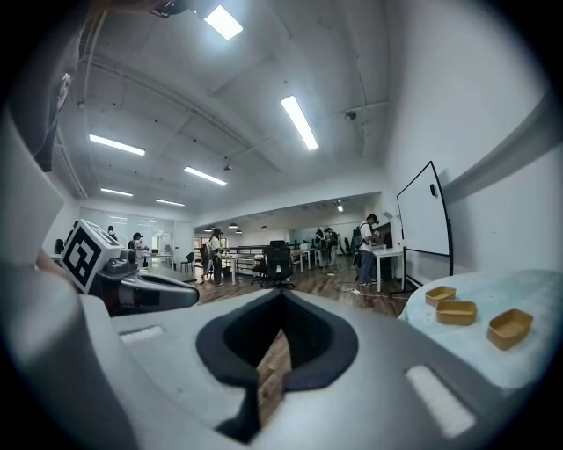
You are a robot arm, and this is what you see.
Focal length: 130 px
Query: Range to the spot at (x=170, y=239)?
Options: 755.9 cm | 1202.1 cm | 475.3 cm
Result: 475.3 cm
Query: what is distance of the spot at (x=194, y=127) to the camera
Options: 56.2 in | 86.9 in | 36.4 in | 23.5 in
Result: 86.9 in
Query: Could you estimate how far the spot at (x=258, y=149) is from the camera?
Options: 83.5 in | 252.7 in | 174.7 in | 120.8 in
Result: 120.8 in
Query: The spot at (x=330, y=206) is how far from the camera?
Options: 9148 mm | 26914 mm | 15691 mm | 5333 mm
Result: 5333 mm
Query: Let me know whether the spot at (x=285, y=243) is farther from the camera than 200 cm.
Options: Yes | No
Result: Yes
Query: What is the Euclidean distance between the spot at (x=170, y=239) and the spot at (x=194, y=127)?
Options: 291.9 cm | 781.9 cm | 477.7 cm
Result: 477.7 cm
